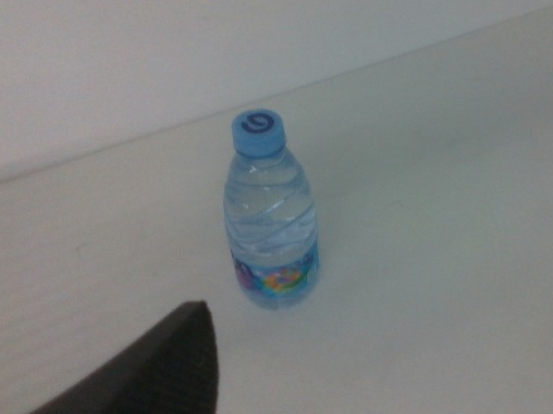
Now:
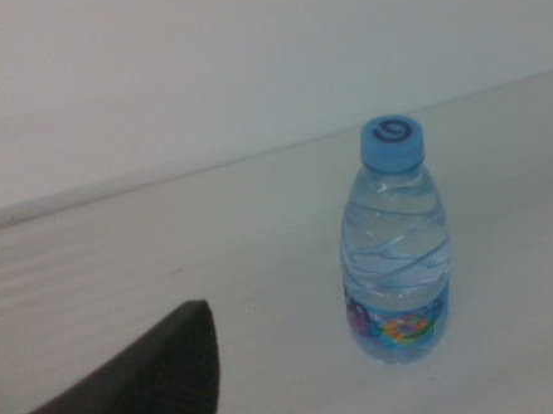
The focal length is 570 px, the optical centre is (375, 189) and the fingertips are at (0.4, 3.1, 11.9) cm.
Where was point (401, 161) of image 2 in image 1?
[266, 147]
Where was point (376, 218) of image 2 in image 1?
[250, 193]
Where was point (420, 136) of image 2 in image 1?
[281, 125]
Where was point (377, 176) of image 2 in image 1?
[248, 160]
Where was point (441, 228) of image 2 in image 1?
[306, 196]
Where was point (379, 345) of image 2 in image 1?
[264, 295]
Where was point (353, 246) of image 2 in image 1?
[234, 217]
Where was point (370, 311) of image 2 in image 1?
[253, 268]
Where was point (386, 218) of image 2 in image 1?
[258, 192]
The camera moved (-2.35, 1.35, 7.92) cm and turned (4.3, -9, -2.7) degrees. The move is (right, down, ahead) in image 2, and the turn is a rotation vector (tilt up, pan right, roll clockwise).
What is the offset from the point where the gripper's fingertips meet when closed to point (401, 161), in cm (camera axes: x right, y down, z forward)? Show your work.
Match in image 1: (266, 147)
Lens distortion: small
Without the rotation = (266, 147) rotated by (-4.3, 9, 2.7) degrees = (358, 187)
Shift in x = 358 − 401 = -43 px
Pixels from centre = 358 − 375 = -17 px
Depth = (focal length × move right − pixels from centre × move ahead) / shift = (570 × (-2.35) − (-17) × 7.92) / (-43) = (-1339.5 − (-134.64)) / (-43) = -1204.86 / (-43) = 28.0 cm
Right of the camera = (x − centre x) × depth / focal length = (401 − 375) × 28.0 / 570 = 1.3 cm
Down from the camera = (y − centre y) × depth / focal length = (161 − 189) × 28.0 / 570 = -1.4 cm
From the fingertips = (right, down, depth) − fingertips = (1.3, -1.4, 28.0) − (0.4, 3.1, 11.9) = (0.9, -4.5, 16.1) cm
Between the fingers? no
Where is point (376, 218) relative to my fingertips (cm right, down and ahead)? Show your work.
Match in image 1: (250, 193)
Lens distortion: small
Without the rotation = (250, 193) rotated by (-4.3, 9, 2.7) degrees = (340, 232)
Shift in x = 340 − 376 = -36 px
Pixels from centre = 340 − 375 = -35 px
Depth = (focal length × move right − pixels from centre × move ahead) / shift = (570 × (-2.35) − (-35) × 7.92) / (-36) = (-1339.5 − (-277.2)) / (-36) = -1062.3 / (-36) = 29.5 cm
Right of the camera = (x − centre x) × depth / focal length = (376 − 375) × 29.5 / 570 = 0.1 cm
Down from the camera = (y − centre y) × depth / focal length = (218 − 189) × 29.5 / 570 = 1.5 cm
From the fingertips = (right, down, depth) − fingertips = (0.1, 1.5, 29.5) − (0.4, 3.1, 11.9) = (-0.3, -1.6, 17.6) cm
Between the fingers? no
